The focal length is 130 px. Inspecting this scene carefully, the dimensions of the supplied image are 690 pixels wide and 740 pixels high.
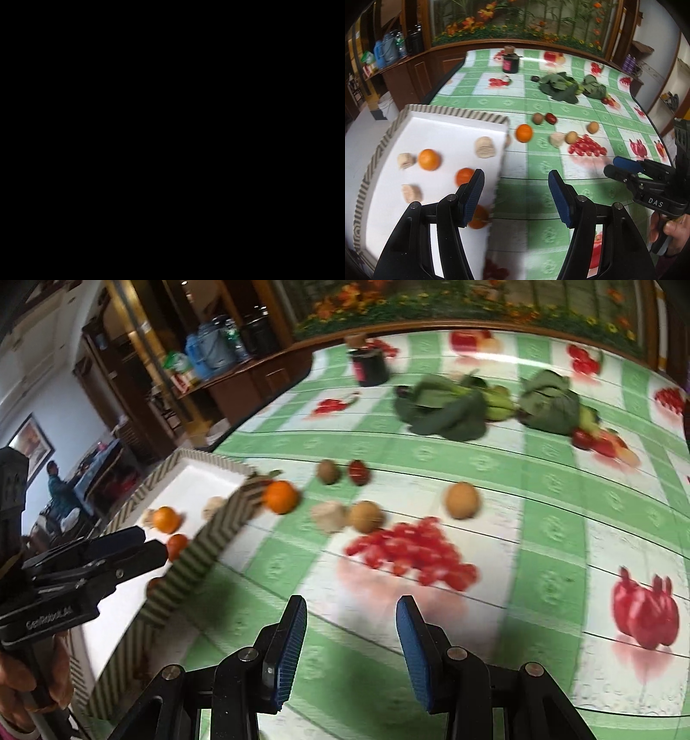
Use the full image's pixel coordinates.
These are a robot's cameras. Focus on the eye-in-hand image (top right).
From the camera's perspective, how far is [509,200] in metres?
0.170

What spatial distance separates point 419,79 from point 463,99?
118.1 cm

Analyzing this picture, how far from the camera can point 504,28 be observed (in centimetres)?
86.6

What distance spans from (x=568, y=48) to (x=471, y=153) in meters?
1.284

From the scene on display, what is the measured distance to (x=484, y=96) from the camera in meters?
0.308

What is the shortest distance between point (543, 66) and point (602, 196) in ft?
1.543

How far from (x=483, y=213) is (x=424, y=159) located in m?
0.111

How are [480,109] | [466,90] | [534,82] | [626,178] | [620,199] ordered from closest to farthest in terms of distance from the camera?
1. [626,178]
2. [620,199]
3. [480,109]
4. [466,90]
5. [534,82]

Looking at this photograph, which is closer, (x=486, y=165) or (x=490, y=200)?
(x=490, y=200)

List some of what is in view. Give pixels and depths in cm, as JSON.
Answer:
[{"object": "desk", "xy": [539, 108], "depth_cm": 29.4}, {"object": "white tray", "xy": [435, 129], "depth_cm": 22.1}]

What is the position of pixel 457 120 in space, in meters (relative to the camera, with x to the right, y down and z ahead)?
(-0.107, -0.038, 0.227)

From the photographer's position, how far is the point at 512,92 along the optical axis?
326 mm

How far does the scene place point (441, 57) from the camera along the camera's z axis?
0.927 metres

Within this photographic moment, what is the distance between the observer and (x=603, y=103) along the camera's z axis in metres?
0.350

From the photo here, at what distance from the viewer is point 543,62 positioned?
451mm

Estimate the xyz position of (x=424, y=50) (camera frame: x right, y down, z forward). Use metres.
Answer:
(-0.862, -0.845, 0.804)

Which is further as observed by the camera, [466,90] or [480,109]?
[466,90]

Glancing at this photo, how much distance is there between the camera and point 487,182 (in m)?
0.179
